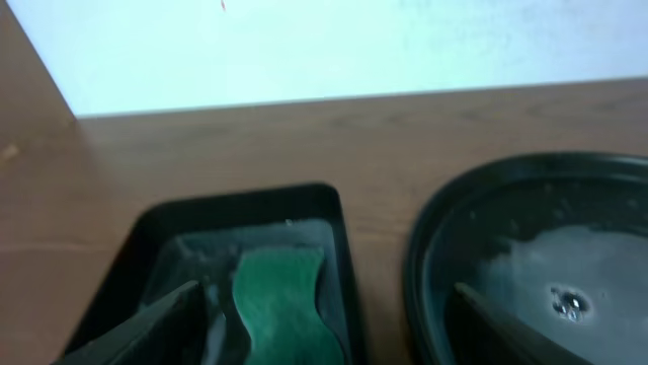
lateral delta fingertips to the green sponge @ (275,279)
I'd say 37 mm to the left.
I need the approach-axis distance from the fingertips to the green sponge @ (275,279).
117 mm in the pointing direction.
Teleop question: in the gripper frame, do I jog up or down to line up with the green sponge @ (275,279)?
The gripper should go down.
